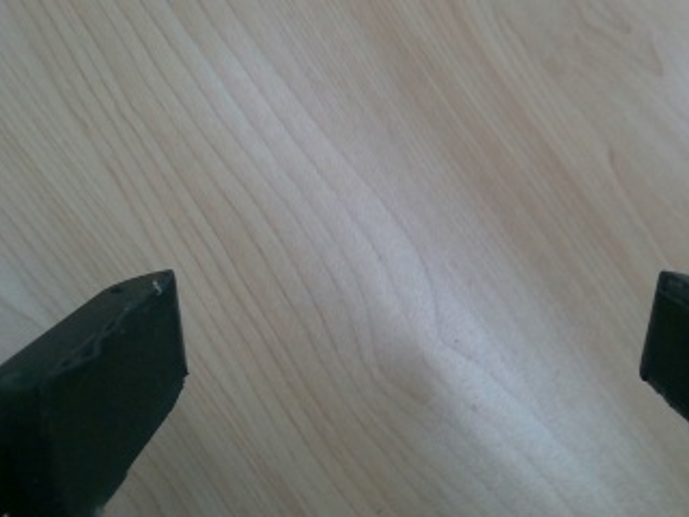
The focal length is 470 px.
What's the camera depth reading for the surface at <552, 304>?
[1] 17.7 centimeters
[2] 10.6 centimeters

1

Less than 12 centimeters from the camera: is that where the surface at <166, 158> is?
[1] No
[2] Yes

1

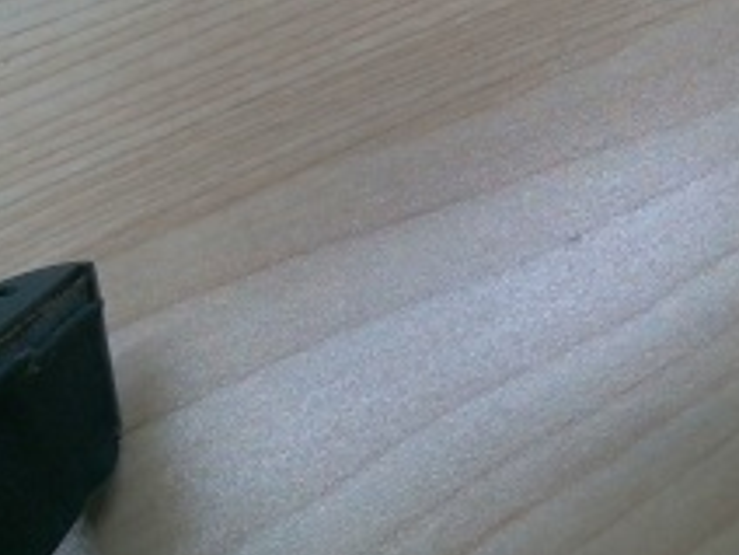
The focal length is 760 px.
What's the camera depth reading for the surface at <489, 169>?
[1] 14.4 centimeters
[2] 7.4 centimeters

1

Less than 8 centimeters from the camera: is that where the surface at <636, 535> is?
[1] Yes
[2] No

2

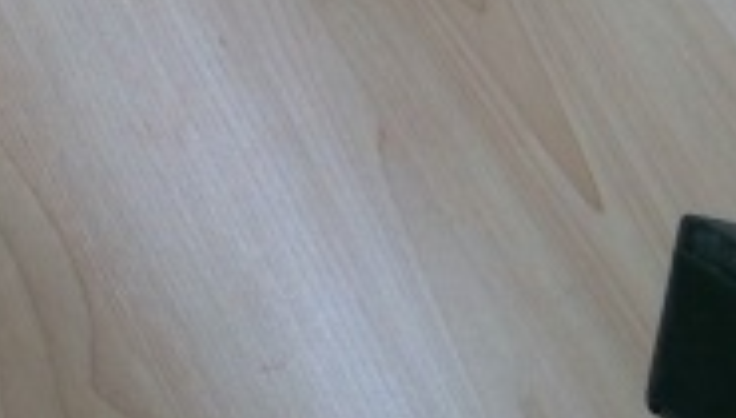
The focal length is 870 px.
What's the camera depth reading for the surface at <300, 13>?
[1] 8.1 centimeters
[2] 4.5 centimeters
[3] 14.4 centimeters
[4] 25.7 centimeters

4

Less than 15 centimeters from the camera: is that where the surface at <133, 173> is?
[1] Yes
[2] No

2

